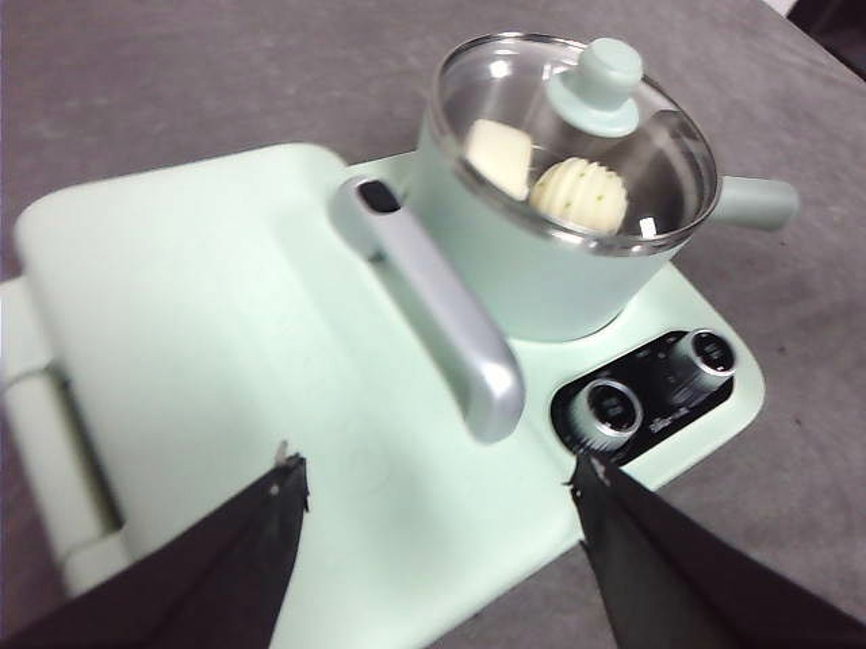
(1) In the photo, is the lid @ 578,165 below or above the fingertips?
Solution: In the photo, the lid @ 578,165 is above the fingertips.
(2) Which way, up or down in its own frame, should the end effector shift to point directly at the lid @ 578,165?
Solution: In the gripper's frame, the vertical direction toward the lid @ 578,165 is up.
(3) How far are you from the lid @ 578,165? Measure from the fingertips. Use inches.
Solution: 10.5 in from the fingertips.
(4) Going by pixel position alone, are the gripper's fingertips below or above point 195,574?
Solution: The gripper's fingertips appear above point 195,574 in the picture.
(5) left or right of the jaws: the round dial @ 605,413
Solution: Should be right.
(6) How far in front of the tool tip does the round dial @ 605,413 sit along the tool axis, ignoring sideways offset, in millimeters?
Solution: The round dial @ 605,413: 173 mm.
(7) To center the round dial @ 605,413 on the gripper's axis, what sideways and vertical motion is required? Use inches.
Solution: Shift 3.2 in to the right and 3.2 in down.
